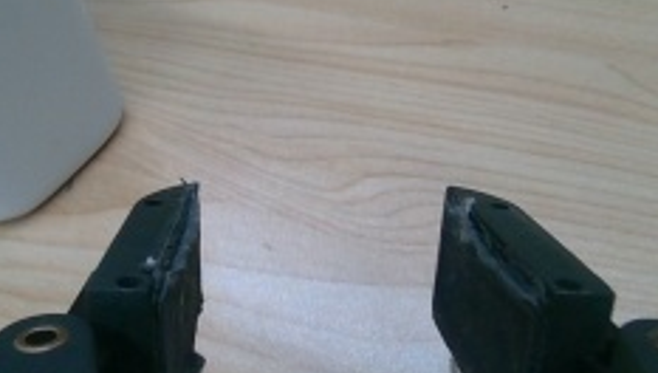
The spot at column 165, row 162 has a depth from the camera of 204mm.
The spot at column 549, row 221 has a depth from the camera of 179mm.
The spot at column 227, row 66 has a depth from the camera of 232mm.
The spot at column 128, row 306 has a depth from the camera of 71mm.
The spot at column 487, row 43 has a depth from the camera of 228mm.
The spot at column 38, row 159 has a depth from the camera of 182mm.
